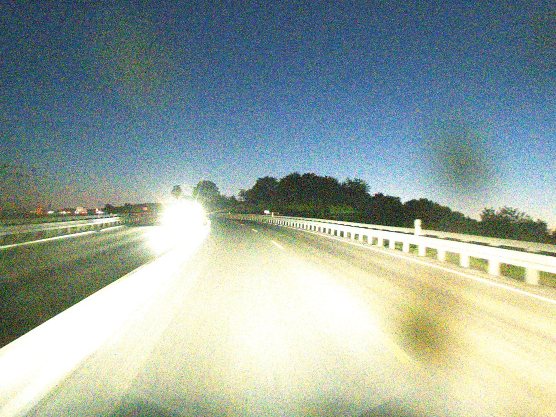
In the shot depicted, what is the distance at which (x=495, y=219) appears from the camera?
76.1m

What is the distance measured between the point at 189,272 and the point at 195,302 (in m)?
4.78

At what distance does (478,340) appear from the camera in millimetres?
7332

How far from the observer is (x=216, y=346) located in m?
6.74

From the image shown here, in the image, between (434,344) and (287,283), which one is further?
(287,283)

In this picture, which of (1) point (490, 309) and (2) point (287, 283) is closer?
(1) point (490, 309)

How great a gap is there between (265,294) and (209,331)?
330cm

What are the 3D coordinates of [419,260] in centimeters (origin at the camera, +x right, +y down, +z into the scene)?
(436, 152, 1875)

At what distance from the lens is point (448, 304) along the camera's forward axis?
32.8 feet

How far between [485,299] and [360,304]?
2.45m

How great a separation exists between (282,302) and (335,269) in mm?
5967

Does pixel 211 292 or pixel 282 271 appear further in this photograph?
pixel 282 271

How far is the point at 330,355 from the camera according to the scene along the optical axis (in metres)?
6.37

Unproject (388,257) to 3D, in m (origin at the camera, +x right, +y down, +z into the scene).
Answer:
(3.58, 1.51, 19.76)

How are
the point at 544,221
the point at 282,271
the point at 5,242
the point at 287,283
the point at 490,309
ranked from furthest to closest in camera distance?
the point at 544,221 → the point at 5,242 → the point at 282,271 → the point at 287,283 → the point at 490,309

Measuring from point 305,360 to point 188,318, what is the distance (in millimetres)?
2655

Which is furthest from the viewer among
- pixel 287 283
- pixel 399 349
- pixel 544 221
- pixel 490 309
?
pixel 544 221

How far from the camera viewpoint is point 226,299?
397 inches

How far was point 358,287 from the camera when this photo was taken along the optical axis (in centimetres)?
1208

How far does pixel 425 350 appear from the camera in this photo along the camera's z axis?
673 cm

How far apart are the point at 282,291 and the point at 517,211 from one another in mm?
72951

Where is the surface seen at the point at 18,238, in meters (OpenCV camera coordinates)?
(-10.47, 1.14, 24.24)

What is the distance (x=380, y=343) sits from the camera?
6.99 metres
